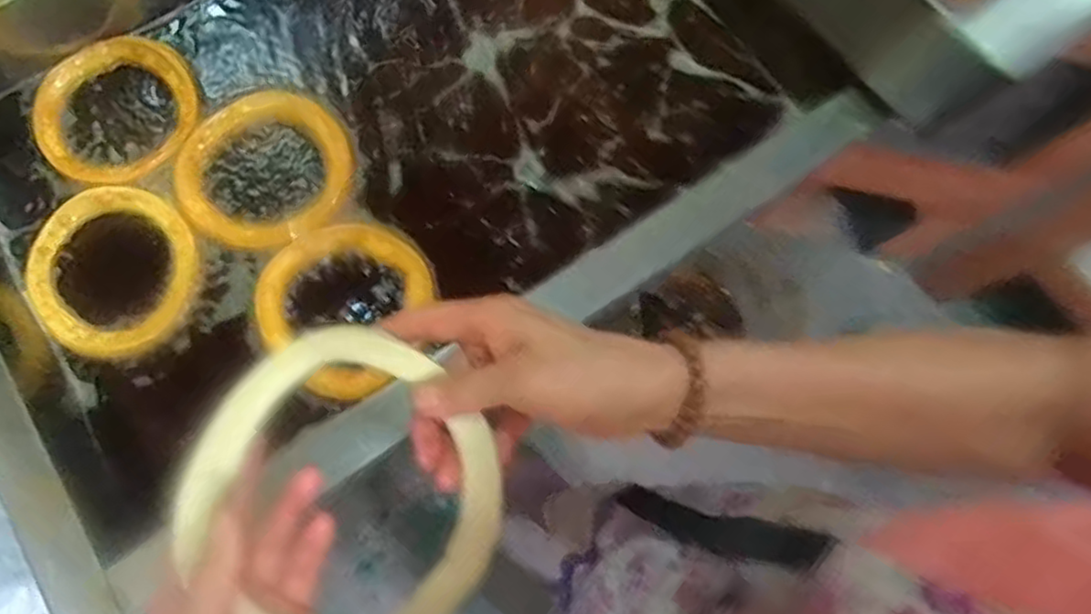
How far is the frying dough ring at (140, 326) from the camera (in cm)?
64.4
